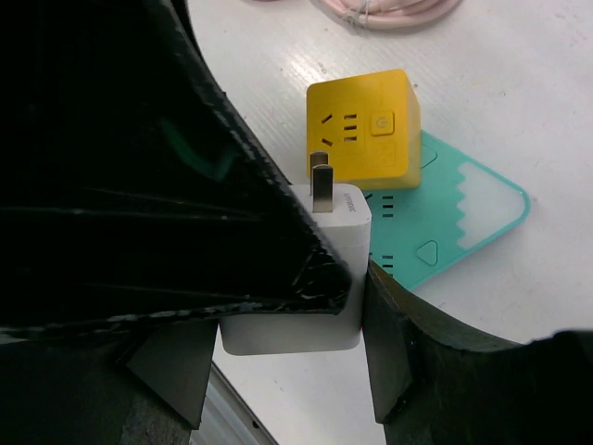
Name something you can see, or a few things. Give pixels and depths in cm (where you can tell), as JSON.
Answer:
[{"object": "coiled pink cable", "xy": [389, 10]}, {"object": "white adapter block", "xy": [306, 335], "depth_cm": 13.1}, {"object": "plug", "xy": [338, 246]}, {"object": "cube", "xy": [366, 130], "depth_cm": 20.2}]

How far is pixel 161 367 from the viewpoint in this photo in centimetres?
8.2

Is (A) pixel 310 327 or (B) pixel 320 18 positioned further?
(B) pixel 320 18

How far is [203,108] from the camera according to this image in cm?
7.2

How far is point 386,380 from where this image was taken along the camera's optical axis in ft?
0.312

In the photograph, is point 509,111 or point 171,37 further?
point 509,111

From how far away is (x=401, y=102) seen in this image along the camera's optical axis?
194 millimetres

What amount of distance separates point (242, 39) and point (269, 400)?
31.0cm

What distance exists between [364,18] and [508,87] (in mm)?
120

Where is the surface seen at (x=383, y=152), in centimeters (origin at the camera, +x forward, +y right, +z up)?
(19.8, 4.3, 3.7)

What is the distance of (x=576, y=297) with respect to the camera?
259 millimetres

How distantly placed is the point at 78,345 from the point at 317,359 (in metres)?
0.260

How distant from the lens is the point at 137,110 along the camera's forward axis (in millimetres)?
69

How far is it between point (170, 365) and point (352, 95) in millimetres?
170

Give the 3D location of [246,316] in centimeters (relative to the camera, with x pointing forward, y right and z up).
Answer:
(12.7, -2.0, -3.3)

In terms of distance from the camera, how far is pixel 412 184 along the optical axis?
9.08 inches

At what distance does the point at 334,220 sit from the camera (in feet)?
0.372

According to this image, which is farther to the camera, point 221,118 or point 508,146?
point 508,146
